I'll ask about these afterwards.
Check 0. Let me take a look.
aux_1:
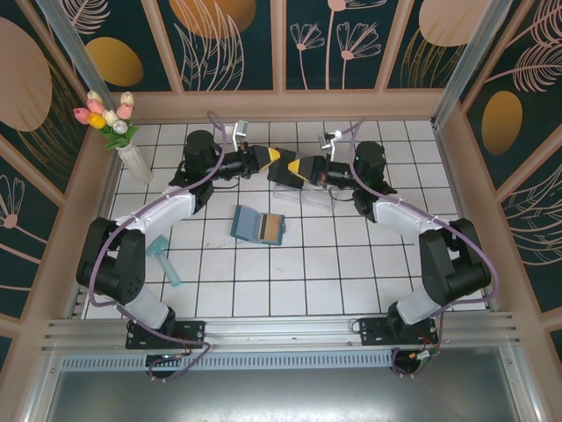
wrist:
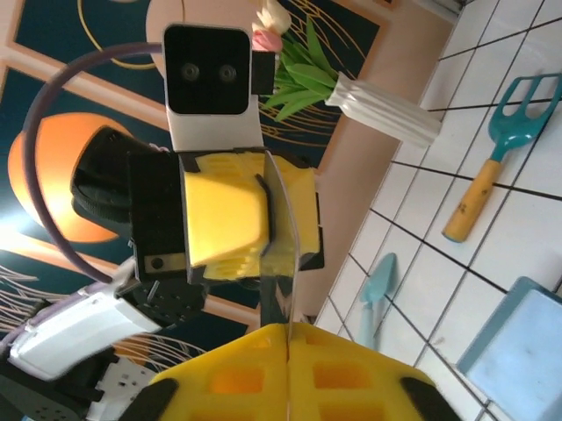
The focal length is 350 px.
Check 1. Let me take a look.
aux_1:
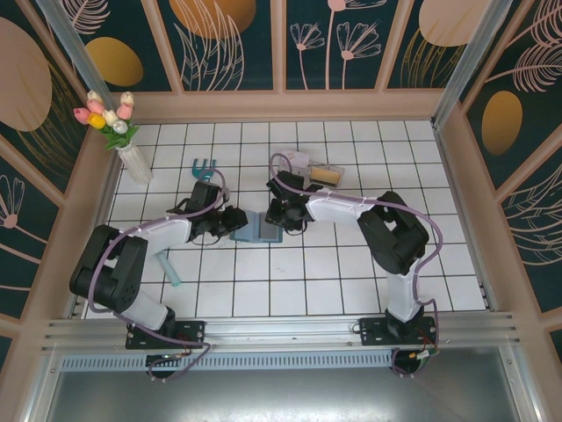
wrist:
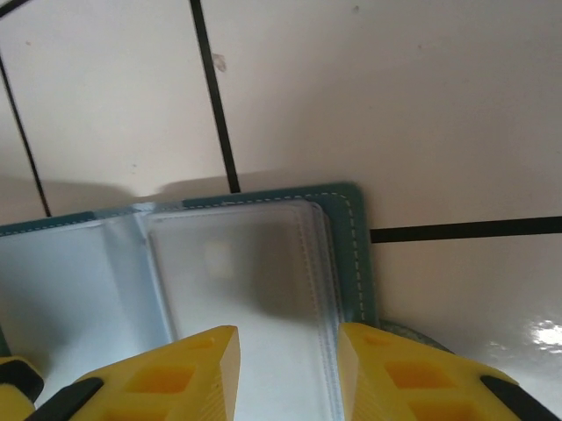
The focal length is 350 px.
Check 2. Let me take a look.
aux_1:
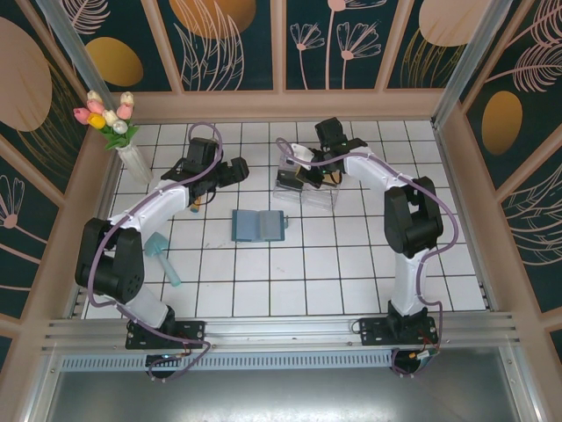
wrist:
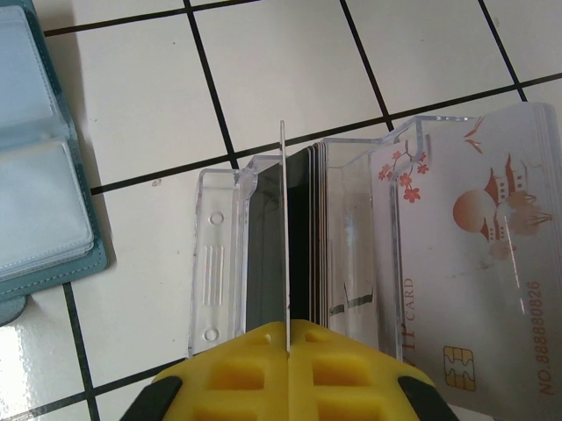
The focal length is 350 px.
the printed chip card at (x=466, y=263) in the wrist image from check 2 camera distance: 10.3 cm
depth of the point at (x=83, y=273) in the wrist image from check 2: 17.5 cm
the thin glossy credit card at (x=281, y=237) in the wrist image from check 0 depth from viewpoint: 10.1 cm
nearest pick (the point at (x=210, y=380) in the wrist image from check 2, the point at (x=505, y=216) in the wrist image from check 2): The point at (x=210, y=380) in the wrist image from check 2
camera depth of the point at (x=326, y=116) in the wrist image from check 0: 70.6 cm
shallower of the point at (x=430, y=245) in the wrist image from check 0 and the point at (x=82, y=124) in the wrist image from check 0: The point at (x=430, y=245) in the wrist image from check 0
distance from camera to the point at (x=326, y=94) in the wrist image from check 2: 21.5 cm
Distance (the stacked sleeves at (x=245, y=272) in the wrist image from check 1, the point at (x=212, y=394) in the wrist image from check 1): 4.2 cm
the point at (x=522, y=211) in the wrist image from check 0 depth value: 35.0 cm
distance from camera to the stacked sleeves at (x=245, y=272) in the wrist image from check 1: 10.3 cm
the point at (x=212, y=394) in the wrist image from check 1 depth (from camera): 6.4 cm
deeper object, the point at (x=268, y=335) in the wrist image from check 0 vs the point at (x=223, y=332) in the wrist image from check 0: The point at (x=223, y=332) in the wrist image from check 0
